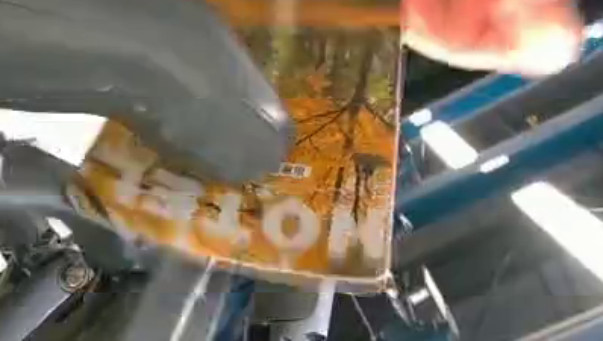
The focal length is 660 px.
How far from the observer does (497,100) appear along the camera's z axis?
5.444m

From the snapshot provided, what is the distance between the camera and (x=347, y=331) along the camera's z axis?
368.0cm

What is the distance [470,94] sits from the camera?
5.452 m

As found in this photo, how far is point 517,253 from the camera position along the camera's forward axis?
11.908ft

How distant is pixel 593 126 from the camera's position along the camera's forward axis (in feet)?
13.105

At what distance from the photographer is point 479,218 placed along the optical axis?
13.169ft

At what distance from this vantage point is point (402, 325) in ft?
7.501

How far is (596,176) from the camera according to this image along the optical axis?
391.8 cm
